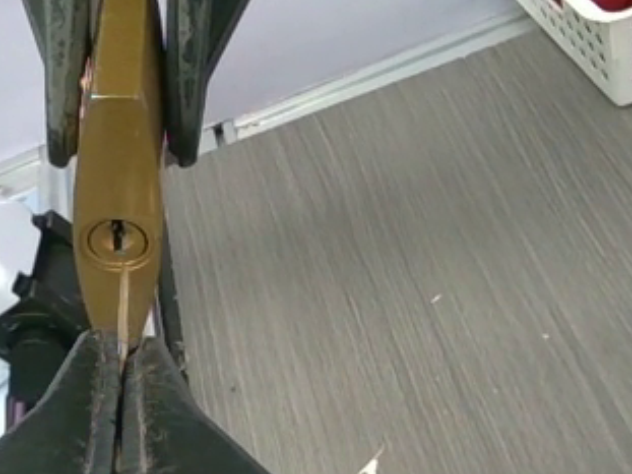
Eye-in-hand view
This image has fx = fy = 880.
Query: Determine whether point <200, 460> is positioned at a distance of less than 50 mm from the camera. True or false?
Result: False.
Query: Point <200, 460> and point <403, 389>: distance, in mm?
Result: 462 mm.
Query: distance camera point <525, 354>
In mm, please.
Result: 538 mm.
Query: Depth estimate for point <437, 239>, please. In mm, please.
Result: 612 mm.
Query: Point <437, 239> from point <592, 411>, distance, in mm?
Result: 155 mm.
